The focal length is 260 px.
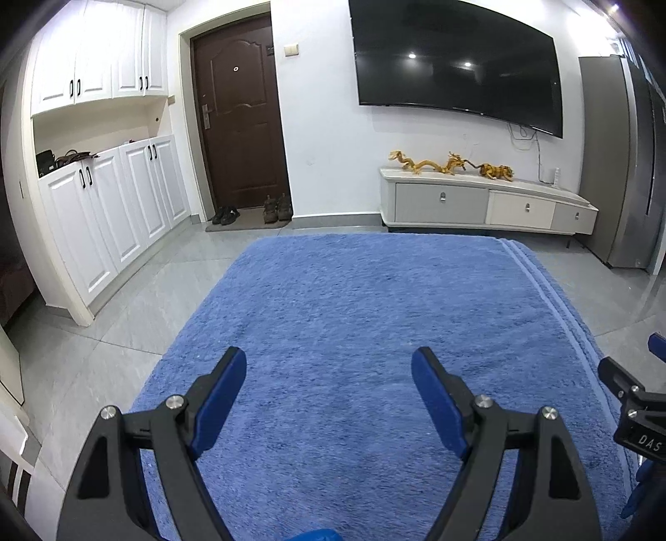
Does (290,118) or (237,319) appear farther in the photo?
(290,118)

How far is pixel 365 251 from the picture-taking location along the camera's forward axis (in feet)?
1.47

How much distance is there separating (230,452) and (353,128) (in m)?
1.65

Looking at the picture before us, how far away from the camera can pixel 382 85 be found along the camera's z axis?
1.14m

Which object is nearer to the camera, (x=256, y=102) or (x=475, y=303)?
(x=475, y=303)

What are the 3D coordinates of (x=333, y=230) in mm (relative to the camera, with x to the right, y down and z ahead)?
(31, -340, 1725)

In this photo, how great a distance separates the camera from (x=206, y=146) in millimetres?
2053

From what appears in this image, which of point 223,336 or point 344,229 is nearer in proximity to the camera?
point 223,336

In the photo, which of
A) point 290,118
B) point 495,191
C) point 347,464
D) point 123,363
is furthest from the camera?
point 290,118

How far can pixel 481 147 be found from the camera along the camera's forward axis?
1.32 m

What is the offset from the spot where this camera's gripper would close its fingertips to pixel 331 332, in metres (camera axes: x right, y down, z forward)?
(0.004, 0.027, 0.169)

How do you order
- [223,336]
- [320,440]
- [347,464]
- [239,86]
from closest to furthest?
[347,464] < [320,440] < [223,336] < [239,86]

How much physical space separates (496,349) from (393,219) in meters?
1.25

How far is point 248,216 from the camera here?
7.137 ft

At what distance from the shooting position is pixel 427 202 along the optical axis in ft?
4.31

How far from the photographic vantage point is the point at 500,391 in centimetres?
19.9

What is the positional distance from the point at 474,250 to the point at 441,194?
1023 mm

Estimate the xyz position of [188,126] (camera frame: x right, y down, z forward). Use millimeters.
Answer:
(-1290, -1418, 1775)

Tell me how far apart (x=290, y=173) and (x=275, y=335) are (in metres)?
1.53

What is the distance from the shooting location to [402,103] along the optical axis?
1196mm

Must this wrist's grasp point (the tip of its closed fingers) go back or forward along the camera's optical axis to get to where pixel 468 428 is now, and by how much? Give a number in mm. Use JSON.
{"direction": "back", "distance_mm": 69}

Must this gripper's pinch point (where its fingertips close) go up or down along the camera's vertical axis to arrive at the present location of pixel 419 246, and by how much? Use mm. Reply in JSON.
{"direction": "up", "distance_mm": 96}

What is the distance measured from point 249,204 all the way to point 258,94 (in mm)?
1087

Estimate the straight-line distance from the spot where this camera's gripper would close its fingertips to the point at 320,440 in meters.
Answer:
0.12

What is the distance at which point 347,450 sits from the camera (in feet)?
0.59

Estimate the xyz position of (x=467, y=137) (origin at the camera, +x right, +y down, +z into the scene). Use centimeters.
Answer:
(90.5, -93.2, 130.1)

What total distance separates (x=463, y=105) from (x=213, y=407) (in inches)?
69.87
